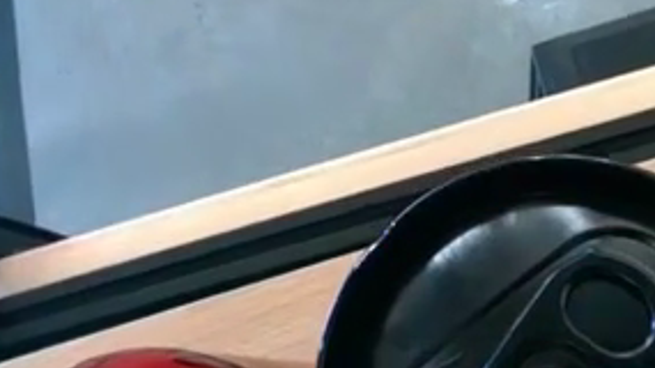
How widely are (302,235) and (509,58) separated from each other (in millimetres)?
946

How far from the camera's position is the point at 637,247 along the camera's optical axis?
87 millimetres

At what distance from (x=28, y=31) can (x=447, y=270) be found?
1530mm

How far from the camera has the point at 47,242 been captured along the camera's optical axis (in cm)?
37.5

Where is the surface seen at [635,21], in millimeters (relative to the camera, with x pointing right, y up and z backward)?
(265, 142, -625)

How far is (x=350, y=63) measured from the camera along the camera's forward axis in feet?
4.131

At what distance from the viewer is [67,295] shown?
31.8cm

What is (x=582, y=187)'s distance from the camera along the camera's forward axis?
91 mm

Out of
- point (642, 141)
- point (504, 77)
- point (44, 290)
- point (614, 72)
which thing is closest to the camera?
point (642, 141)

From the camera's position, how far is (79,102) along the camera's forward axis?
1.418m

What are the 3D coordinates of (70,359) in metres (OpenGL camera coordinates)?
(-0.088, -0.062, -0.278)

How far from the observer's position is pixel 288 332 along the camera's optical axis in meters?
0.252

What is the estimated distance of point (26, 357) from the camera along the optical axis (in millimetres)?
285

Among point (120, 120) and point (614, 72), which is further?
point (120, 120)

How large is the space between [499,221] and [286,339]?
16.9cm

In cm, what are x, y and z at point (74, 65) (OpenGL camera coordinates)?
(-42.4, 19.8, -144.6)

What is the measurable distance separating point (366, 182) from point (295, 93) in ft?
3.267

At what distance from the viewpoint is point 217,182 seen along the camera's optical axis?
4.177ft

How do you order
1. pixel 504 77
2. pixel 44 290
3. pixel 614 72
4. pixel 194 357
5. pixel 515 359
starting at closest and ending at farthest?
pixel 515 359 < pixel 194 357 < pixel 44 290 < pixel 614 72 < pixel 504 77

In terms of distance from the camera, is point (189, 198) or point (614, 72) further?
point (189, 198)

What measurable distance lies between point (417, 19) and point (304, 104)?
228mm

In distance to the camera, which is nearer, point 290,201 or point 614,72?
point 290,201

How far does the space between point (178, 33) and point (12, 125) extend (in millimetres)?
335
